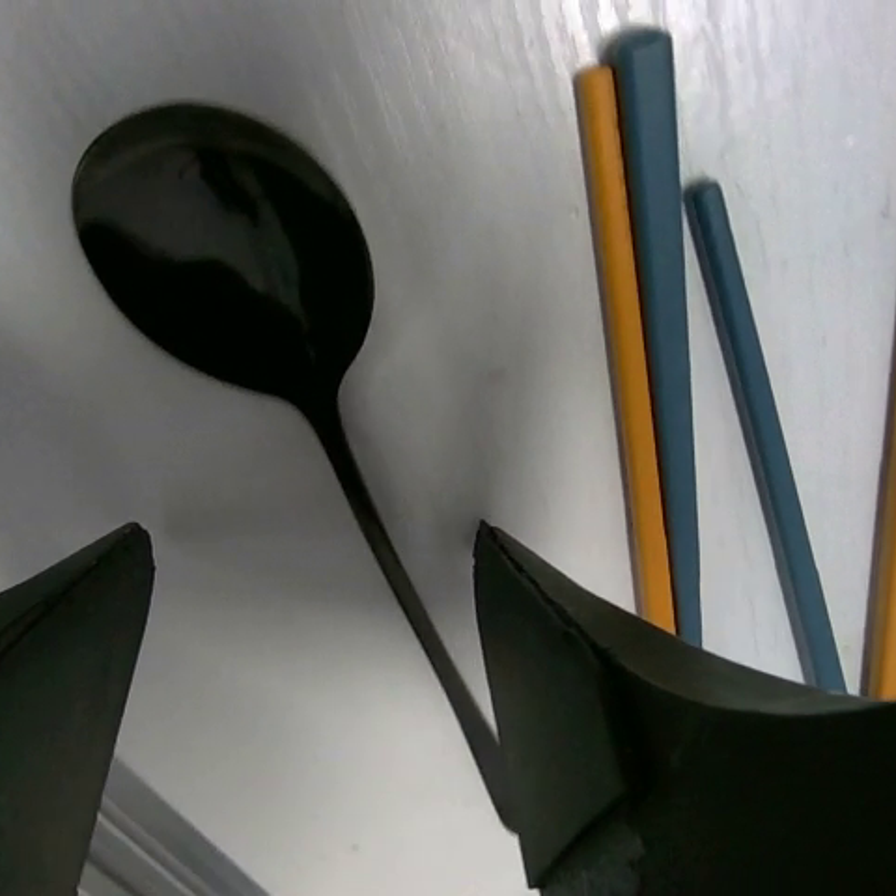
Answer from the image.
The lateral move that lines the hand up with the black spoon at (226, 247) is 11 millimetres left.
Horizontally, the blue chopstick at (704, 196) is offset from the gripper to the right.
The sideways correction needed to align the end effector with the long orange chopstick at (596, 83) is 40 millimetres right.
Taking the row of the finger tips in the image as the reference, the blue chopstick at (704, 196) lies above it.
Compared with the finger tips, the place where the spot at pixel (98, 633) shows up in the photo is lower.
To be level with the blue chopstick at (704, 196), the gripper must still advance 15 millimetres.
